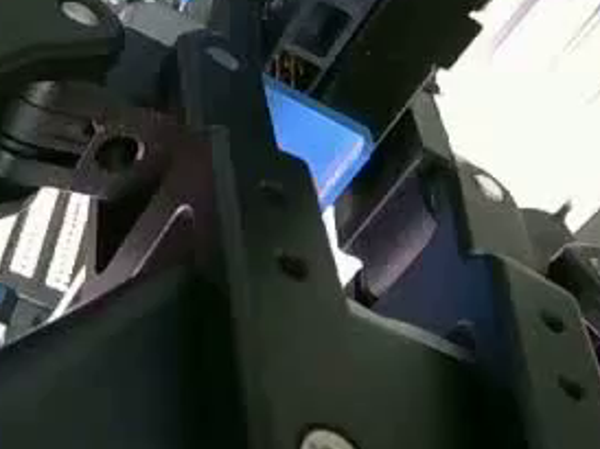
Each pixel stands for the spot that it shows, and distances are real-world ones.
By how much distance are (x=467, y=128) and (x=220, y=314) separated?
48.1 cm

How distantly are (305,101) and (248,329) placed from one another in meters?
0.054

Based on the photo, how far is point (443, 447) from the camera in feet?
0.274

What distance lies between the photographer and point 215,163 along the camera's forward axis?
0.091 metres

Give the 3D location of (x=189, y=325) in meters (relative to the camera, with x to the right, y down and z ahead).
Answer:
(-0.010, 0.009, 0.081)

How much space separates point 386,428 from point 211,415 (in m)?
0.014

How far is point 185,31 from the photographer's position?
120mm

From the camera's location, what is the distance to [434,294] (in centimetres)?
11.5

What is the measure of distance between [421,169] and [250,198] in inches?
1.77

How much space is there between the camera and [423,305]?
11.8 centimetres

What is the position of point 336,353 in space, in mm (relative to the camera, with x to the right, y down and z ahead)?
(3, 11, 78)

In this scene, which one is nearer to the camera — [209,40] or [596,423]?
[596,423]

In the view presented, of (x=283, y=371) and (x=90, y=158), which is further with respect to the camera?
(x=90, y=158)

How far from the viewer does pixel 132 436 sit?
6.9 centimetres

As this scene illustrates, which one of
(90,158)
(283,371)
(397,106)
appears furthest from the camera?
(397,106)

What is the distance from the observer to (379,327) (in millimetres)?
92

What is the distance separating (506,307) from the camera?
9.7 centimetres

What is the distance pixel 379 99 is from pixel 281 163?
35mm

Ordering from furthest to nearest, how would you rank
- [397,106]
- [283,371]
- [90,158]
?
1. [397,106]
2. [90,158]
3. [283,371]

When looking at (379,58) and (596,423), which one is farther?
(379,58)

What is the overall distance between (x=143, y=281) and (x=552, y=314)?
4.6cm

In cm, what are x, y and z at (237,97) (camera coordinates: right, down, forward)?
(-0.8, -1.6, 10.6)

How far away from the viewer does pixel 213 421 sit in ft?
0.235
